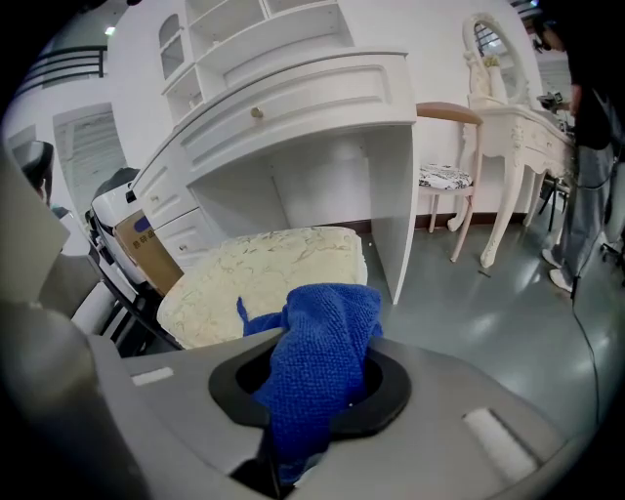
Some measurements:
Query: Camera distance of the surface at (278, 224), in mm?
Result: 935
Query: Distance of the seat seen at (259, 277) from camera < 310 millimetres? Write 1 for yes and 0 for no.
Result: 1
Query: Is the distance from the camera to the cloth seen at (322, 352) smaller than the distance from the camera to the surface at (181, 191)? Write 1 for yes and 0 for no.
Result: 1
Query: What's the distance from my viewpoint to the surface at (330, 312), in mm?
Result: 82
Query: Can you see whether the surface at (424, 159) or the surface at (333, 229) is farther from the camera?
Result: surface at (424, 159)
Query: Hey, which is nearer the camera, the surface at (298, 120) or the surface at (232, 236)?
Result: surface at (298, 120)
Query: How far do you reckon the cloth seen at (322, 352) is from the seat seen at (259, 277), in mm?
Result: 147
